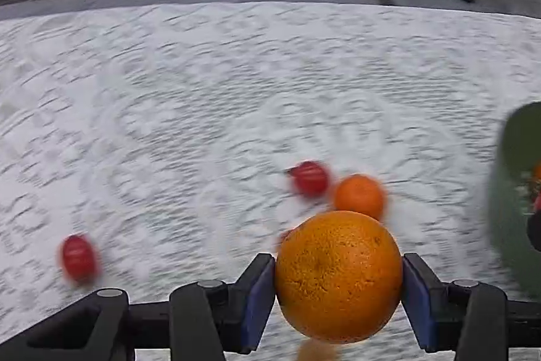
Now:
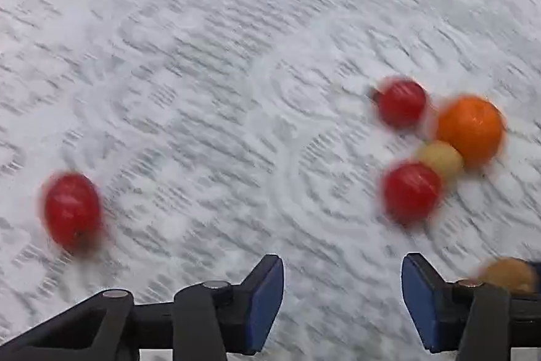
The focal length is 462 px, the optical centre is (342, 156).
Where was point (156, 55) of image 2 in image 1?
[140, 142]
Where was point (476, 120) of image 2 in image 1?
[358, 196]
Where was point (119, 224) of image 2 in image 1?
[109, 269]
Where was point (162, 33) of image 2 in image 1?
[146, 122]
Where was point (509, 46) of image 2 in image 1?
[438, 113]
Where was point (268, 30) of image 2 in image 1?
[227, 116]
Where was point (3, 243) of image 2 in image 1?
[36, 277]
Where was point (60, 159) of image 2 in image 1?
[72, 222]
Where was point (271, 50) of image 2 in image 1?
[226, 135]
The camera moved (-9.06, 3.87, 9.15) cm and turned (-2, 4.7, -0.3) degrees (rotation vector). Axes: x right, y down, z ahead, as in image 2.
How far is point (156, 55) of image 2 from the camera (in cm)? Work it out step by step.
Same point in image 1: (140, 142)
Lens distortion: too large to triangulate
Depth ≈ 27.7 cm
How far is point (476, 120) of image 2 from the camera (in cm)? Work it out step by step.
Same point in image 1: (358, 196)
Lens distortion: small
Corrected for the turn = (358, 196) rotated by (2, -4.7, 0.3) degrees = (320, 180)
Disparity in x = 320 - 476 = -156 px
Pixels from centre = 320 - 342 = -22 px
Depth = (focal length · move right - pixels from centre · move ahead) / disparity = (462 · (-9.06) - (-22) · 9.15) / (-156) = (-4185.72 - (-201.3)) / (-156) = -3984.42 / (-156) = 25.5 cm
